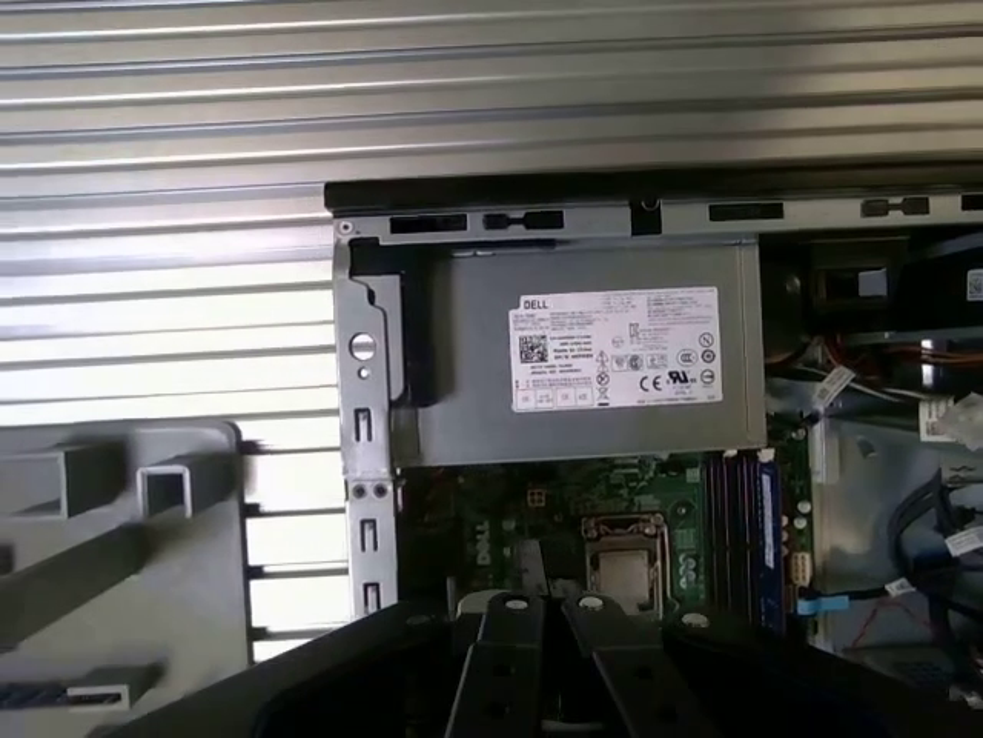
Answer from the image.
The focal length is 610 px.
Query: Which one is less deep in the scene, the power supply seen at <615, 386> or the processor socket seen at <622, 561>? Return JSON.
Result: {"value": "power supply"}
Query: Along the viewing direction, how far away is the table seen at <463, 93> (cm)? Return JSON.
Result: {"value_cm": 37}
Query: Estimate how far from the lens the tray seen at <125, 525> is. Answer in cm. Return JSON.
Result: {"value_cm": 37}
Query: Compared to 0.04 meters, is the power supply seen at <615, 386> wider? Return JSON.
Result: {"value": true}
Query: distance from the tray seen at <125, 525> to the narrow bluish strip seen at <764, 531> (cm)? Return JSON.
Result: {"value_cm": 39}
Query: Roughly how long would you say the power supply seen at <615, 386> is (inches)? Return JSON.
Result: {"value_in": 5}
